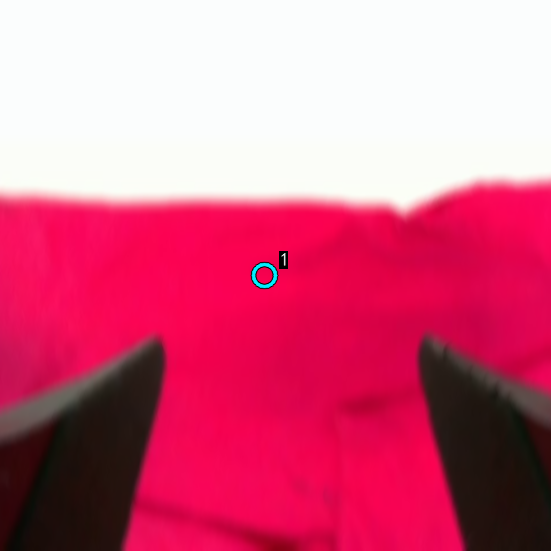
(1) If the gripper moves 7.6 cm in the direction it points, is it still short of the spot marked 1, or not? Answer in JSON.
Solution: {"answer": true}
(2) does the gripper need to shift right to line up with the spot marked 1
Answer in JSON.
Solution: {"answer": false}
